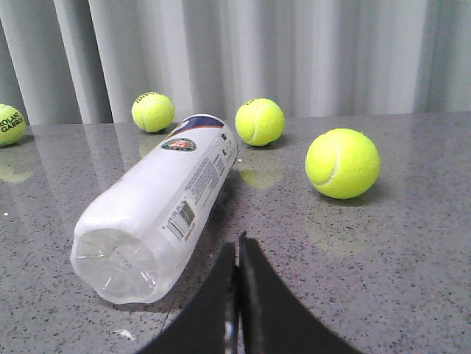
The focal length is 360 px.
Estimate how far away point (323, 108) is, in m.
0.651
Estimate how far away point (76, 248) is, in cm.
22.2
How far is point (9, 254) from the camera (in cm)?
30.1
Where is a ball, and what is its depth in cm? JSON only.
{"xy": [342, 164], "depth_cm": 31.7}
